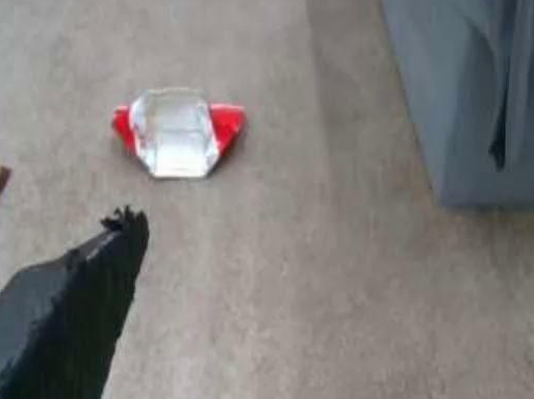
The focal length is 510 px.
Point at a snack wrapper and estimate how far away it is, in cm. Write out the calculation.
Position in the image: (179, 133)
Opposite edges: (118, 133), (238, 133)
Size in the image = 238 − 118 = 120 px
Actual size ≈ 14.2 cm
Depth = focal length × actual size ÷ size in the image = 510 × 14.2 ÷ 120 = 60.4 cm
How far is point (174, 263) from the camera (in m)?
0.528
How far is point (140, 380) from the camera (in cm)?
45.2
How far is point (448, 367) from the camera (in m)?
0.460
